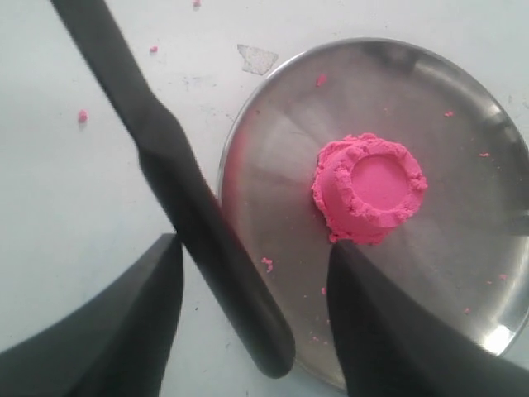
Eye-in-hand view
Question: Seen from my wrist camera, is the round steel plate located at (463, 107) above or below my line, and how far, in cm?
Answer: 1.3 up

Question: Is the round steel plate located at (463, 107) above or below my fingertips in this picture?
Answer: Above

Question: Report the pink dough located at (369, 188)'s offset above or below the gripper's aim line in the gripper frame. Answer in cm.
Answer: 2.3 down

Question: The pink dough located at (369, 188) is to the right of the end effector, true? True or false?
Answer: True

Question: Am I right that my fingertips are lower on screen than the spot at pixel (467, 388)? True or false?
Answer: False

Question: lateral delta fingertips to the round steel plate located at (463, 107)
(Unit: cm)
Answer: 15.7 right

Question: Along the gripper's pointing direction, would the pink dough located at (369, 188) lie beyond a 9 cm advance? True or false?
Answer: True

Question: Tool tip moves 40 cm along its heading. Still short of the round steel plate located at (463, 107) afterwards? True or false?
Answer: False

